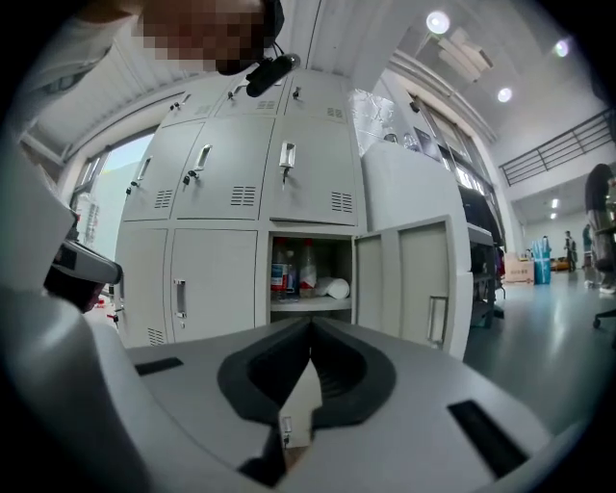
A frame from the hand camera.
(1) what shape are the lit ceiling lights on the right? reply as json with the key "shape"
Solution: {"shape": "round"}
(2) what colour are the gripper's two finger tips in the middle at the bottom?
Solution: the gripper's finger tips are black.
(3) How far does the camera sit from the roll at (335, 286), in millimeters? A rough figure will do. Just the number.
Solution: 517
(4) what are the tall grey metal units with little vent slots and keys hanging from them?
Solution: they're lockers.
(5) Length of the straight line joining the door at (413, 280) and the spot at (378, 199), in millimeters? A rough figure will do. Just the number.
Solution: 279
